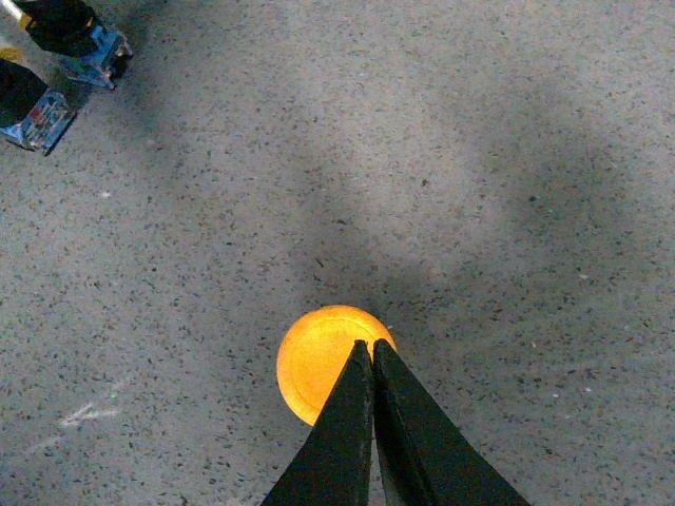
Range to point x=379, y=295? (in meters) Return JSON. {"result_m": 0.205}
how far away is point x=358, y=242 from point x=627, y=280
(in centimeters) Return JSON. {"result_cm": 13.3}
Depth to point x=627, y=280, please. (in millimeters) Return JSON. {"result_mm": 204}
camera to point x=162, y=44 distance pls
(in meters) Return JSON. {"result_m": 0.257}
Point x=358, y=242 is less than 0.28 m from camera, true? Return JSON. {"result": true}
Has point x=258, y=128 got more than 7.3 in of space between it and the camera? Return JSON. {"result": true}
